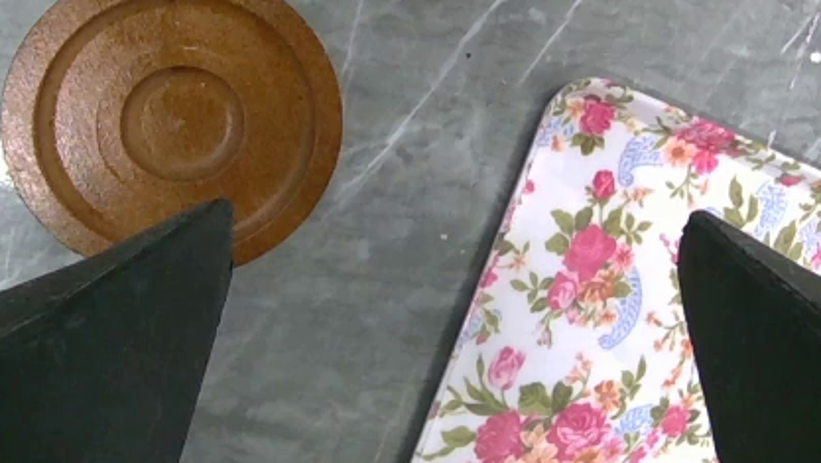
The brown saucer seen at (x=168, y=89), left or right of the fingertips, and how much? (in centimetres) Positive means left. 10.3
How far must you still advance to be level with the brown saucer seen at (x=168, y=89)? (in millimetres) 95
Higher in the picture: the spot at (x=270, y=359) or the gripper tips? the gripper tips
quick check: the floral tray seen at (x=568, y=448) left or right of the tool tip right
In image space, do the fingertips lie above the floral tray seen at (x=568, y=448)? yes
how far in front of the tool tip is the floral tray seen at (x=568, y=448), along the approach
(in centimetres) 3.3
